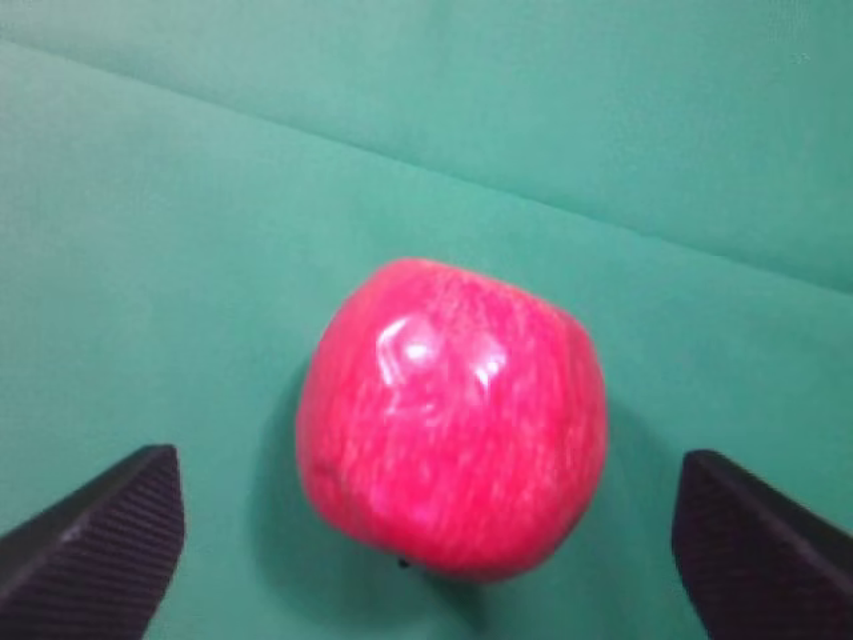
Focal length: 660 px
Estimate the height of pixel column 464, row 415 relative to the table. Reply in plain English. It's 7.7 cm up.
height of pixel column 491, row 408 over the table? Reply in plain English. It's 7.7 cm up.
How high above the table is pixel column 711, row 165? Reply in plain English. Its height is 0.0 cm.
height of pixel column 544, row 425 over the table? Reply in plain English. It's 7.4 cm up.
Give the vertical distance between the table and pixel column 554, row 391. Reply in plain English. Its height is 7.2 cm.
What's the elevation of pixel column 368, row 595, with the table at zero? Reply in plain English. It's 0.0 cm up.
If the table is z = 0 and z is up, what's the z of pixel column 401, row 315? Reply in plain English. It's 6.6 cm up.
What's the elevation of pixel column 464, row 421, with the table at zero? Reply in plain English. It's 7.7 cm up.
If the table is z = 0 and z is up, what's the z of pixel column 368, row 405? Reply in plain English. It's 7.0 cm up.
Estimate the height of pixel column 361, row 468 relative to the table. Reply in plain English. Its height is 7.1 cm.
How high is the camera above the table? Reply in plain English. It's 20.9 cm up.
